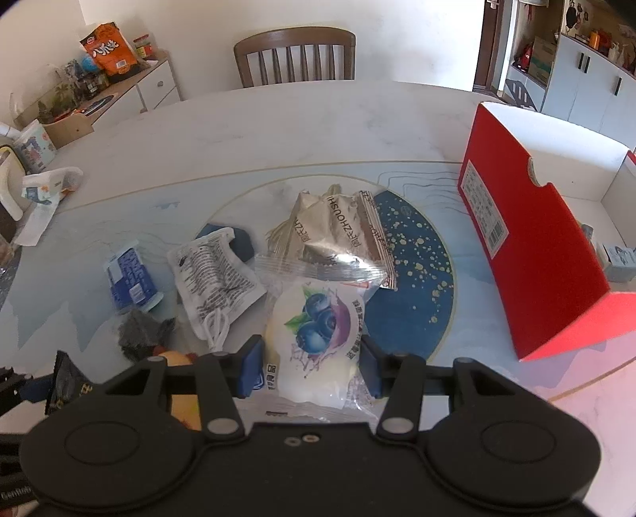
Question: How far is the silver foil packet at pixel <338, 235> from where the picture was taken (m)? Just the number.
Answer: 0.190

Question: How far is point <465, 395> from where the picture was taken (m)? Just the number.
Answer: 0.062

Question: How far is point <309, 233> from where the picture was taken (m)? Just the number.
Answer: 0.190

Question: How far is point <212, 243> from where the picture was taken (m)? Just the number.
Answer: 0.235

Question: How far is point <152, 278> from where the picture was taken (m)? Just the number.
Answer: 0.236

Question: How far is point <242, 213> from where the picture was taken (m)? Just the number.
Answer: 0.255

